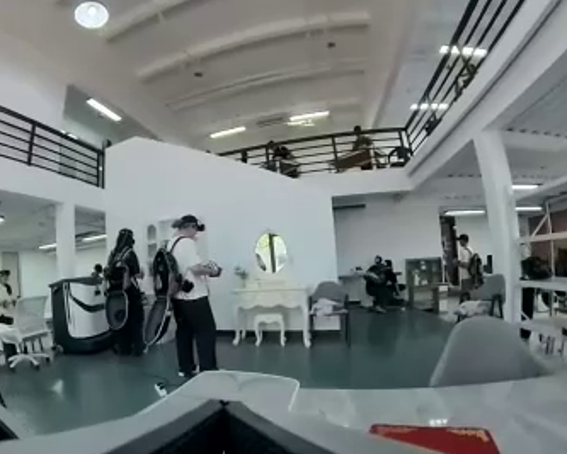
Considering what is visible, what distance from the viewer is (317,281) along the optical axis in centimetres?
351.2

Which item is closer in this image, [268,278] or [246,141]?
[268,278]

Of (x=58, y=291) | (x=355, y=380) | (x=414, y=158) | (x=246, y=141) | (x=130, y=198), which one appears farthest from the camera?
(x=246, y=141)

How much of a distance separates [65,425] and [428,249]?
255.92 inches

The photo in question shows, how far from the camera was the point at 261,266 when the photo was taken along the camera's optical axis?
3.593 metres

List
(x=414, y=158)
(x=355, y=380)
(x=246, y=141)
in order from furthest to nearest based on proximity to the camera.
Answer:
(x=246, y=141)
(x=414, y=158)
(x=355, y=380)

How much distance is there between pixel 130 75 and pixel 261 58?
3.215 meters

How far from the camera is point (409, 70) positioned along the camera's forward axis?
5.655 m

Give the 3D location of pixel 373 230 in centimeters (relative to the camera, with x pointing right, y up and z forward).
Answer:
(194.9, -4.1, 564.9)

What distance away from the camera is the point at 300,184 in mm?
3757

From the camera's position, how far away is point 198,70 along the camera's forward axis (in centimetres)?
590.2

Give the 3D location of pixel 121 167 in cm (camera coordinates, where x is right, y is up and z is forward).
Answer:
(-286.8, 119.9, 414.7)

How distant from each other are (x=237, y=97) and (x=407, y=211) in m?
5.237

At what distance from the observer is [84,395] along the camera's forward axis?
1.489 metres

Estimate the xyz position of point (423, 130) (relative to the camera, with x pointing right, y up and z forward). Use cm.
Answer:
(264.7, 186.4, 477.3)

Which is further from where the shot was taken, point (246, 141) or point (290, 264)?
point (246, 141)

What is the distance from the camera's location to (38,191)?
289.4 centimetres

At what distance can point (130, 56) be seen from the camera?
16.506 feet

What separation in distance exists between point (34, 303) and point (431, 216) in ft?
23.593

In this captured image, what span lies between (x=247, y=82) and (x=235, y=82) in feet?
1.001

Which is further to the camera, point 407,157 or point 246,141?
point 246,141

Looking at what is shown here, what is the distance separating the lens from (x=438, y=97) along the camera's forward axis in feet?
13.616

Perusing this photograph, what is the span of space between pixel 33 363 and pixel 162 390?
6.180 ft
